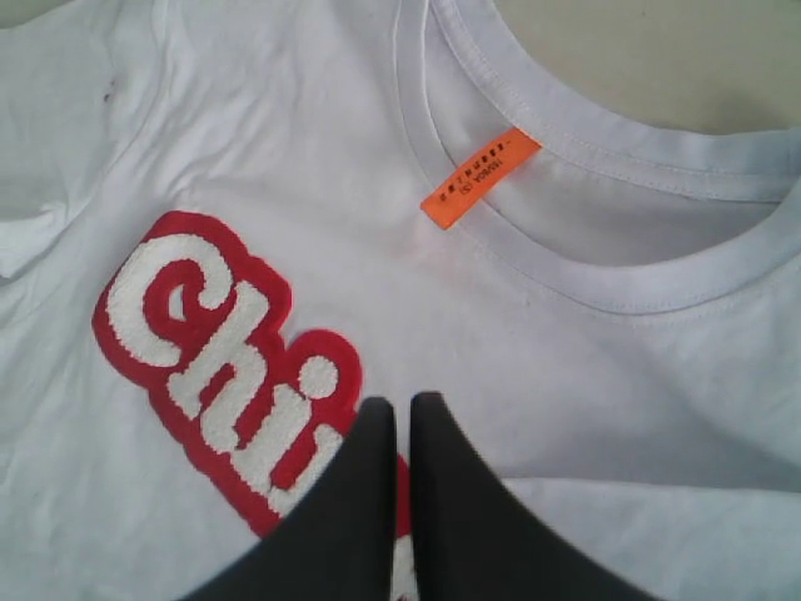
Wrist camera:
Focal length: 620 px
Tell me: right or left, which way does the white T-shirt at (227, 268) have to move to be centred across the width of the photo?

right

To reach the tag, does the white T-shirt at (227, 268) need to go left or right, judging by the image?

right

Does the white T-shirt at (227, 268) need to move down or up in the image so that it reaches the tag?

up

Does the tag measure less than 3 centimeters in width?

yes

